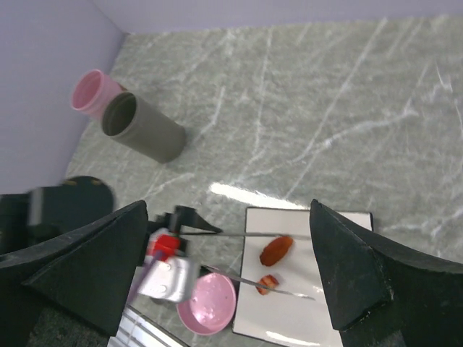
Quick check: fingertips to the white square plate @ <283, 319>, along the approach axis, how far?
It's 2.6 centimeters.
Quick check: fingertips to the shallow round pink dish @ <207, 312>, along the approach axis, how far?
It's 5.1 centimeters.
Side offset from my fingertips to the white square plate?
My estimate is 8.0 centimeters right.
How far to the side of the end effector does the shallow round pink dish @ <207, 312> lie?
Just about 4.8 centimeters left.
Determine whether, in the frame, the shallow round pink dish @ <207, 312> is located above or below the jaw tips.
In the frame, the shallow round pink dish @ <207, 312> is below the jaw tips.
